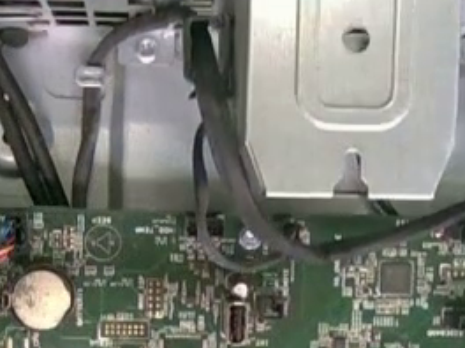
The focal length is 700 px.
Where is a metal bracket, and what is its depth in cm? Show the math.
Pixel: (349, 30)
Edge pixels: (246, 5), (459, 10)
Apparent size = √((459 − 246)² + (10 − 5)²) = 213 px
Actual size ≈ 4.9 cm
Distance = focal length × actual size ÷ apparent size = 700 × 4.9 ÷ 213 = 16.1 cm
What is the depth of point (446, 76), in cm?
15.8
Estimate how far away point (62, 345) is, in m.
0.243
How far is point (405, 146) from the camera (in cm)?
15.9
